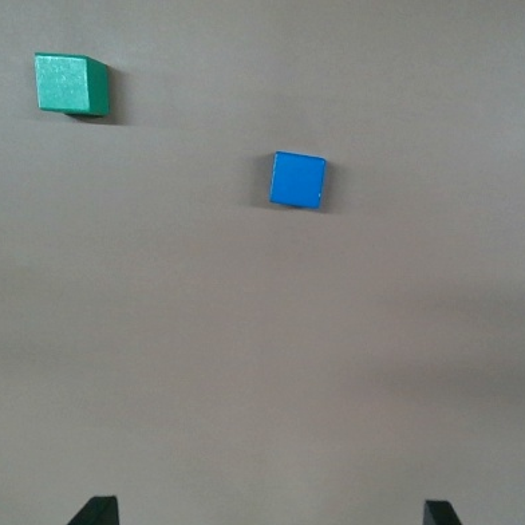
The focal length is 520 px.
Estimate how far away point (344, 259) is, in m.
0.583
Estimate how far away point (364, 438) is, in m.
0.655
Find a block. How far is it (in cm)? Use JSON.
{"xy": [71, 81], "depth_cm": 47.7}
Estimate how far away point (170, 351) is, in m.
0.615
